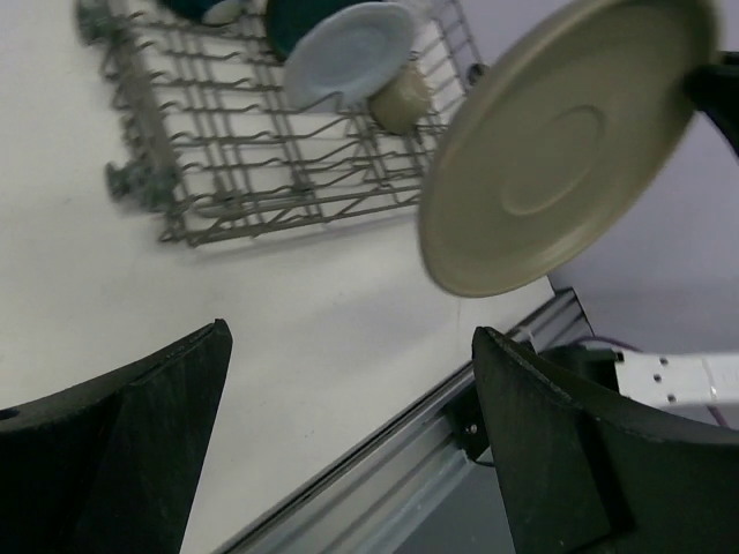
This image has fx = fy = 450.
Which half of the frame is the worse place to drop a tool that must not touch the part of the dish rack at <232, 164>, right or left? left
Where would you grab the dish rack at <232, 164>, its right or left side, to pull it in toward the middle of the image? right
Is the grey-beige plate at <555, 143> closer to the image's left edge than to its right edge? no
